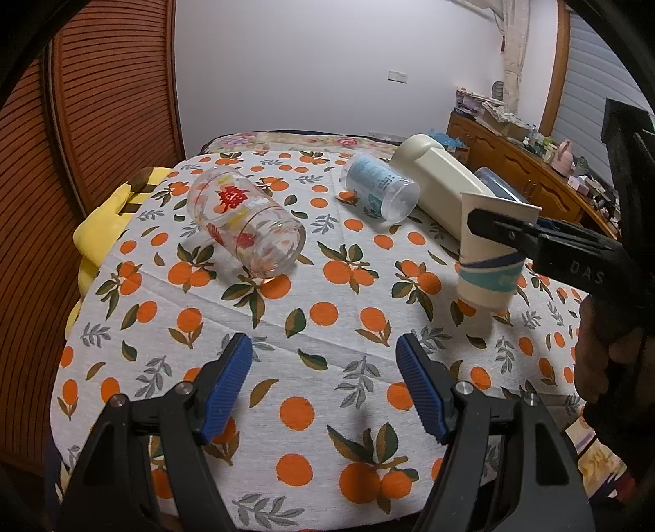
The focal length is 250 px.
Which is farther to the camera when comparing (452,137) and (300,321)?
(452,137)

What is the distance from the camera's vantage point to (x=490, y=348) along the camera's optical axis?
17.1 centimetres

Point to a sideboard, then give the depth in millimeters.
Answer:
(532, 180), 1081 millimeters

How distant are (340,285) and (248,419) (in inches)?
4.86

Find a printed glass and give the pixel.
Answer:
[245, 221]

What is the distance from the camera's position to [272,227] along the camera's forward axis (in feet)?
0.58

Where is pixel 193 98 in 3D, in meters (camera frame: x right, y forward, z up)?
(-1.091, 1.488, 1.428)

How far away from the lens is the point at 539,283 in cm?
23.6

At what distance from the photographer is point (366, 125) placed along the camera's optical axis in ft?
6.22

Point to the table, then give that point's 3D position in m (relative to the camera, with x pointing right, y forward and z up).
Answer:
(286, 327), at (-0.028, 0.171, -0.039)

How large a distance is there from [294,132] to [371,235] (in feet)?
4.22

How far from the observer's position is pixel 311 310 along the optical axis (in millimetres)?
184

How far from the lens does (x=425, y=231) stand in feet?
0.89

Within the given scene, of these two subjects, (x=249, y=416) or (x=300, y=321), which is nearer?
(x=249, y=416)

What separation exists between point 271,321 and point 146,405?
0.11m

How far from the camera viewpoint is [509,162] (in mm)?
1253

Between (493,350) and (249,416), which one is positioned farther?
(493,350)

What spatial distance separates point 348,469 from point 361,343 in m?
0.09

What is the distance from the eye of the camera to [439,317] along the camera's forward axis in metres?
0.19

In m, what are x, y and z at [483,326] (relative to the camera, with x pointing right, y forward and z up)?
(0.138, 0.187, -0.048)
